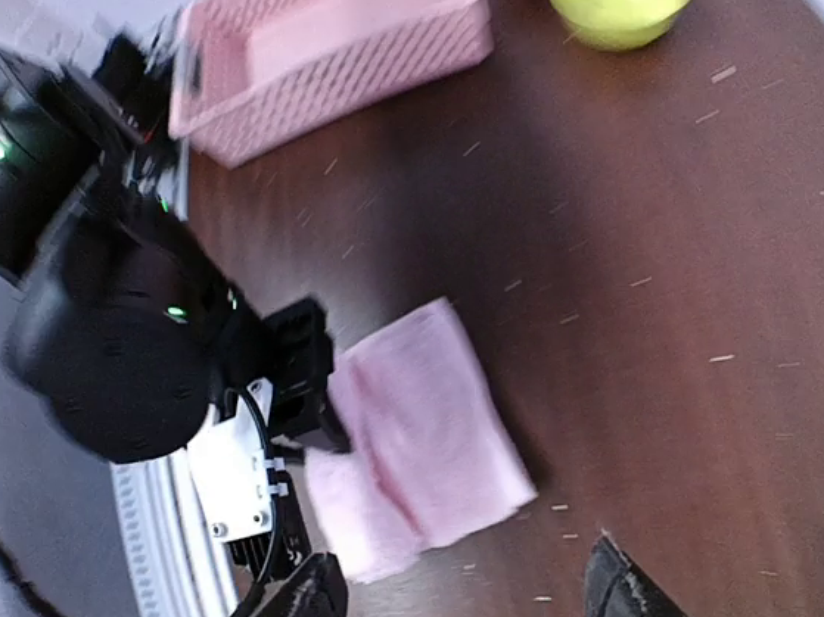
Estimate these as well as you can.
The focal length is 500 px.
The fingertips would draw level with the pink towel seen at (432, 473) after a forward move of 18.7 cm.
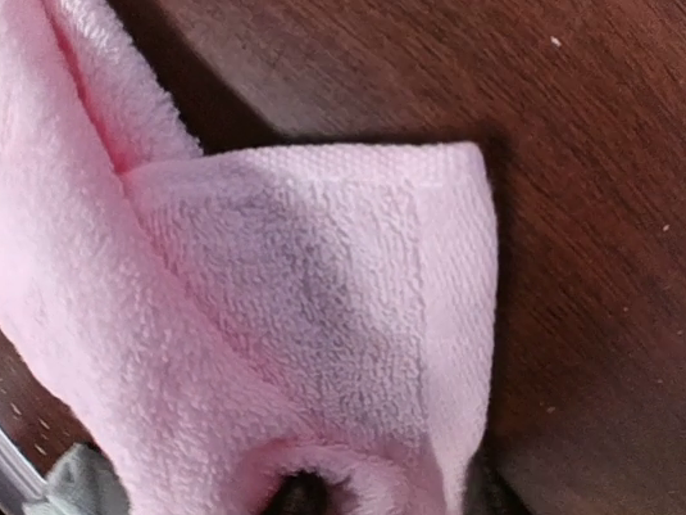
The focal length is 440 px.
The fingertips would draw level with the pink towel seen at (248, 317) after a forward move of 0.7 cm.
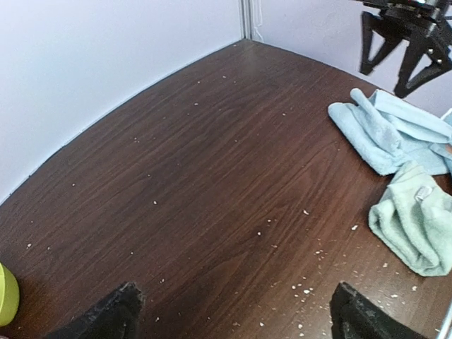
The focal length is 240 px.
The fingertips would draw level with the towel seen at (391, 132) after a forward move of 23.8 cm.
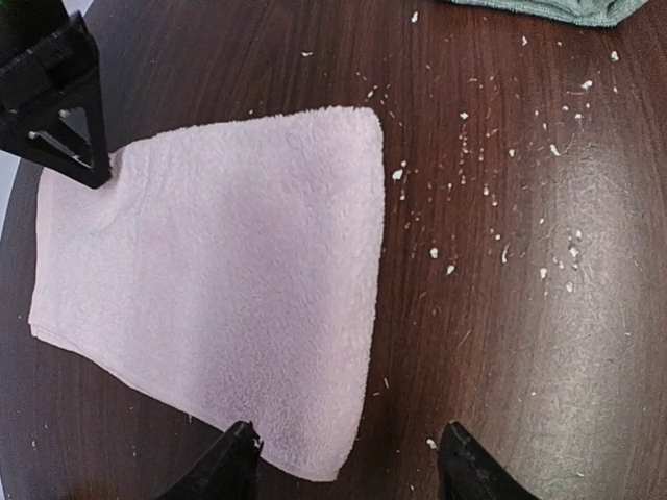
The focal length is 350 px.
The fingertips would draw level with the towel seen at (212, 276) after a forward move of 9.1 cm.
